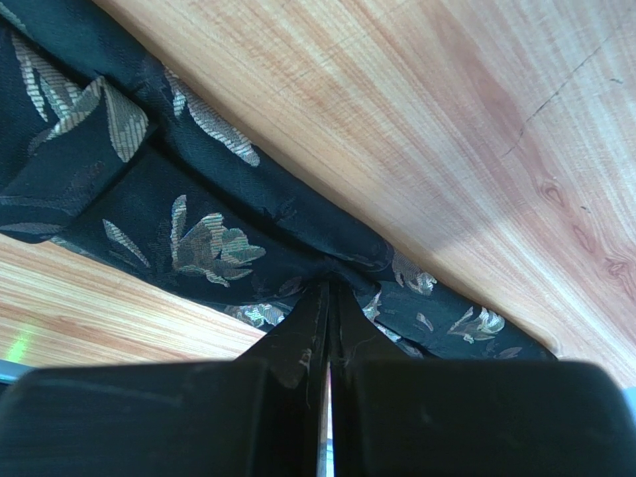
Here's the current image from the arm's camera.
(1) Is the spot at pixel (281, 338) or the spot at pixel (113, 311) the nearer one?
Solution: the spot at pixel (281, 338)
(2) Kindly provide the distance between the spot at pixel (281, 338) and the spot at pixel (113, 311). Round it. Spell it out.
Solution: twelve centimetres
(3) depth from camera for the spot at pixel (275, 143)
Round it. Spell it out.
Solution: ten centimetres
